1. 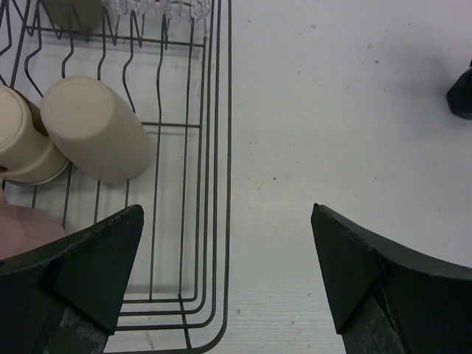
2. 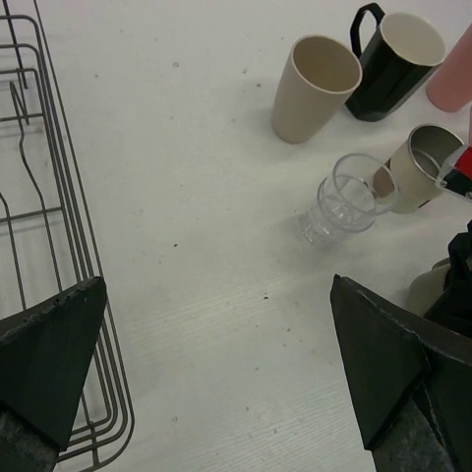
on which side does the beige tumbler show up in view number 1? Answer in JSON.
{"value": "left"}
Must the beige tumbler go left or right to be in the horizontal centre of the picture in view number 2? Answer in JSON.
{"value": "left"}
